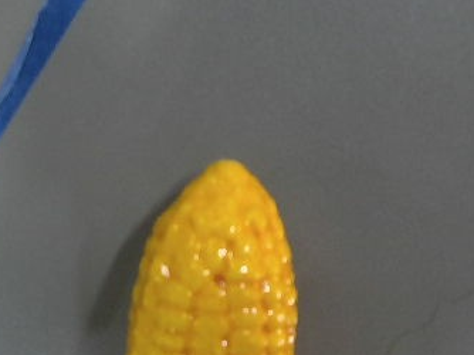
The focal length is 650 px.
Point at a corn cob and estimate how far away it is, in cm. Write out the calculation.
Pixel: (213, 307)
Endpoints: (132, 303), (296, 314)
Span in pixels = √((296 - 132)² + (314 - 303)²) = 164 px
Physical span ≈ 3.8 cm
Distance from the camera = focal length · physical span / span in pixels = 650 · 3.8 / 164 = 15.1 cm
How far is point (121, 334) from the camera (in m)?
0.18
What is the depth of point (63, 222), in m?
0.17
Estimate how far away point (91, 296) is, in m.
0.18
